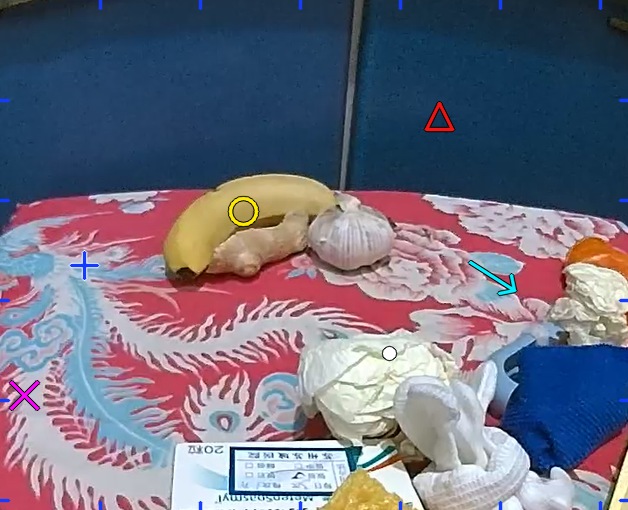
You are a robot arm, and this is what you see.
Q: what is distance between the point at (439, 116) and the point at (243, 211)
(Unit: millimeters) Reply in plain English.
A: approx 288 millimetres
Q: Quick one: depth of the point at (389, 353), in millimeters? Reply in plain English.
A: 203 millimetres from the camera.
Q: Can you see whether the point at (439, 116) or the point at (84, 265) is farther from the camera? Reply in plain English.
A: Farther: the point at (439, 116)
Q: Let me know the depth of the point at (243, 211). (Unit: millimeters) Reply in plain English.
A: 379 millimetres from the camera.
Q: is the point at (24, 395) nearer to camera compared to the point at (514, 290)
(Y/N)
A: Y
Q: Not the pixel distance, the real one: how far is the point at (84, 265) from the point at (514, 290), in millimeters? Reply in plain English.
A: Around 298 millimetres, point to point.
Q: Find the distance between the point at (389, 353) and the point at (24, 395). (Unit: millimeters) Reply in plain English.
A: I get 190 millimetres.
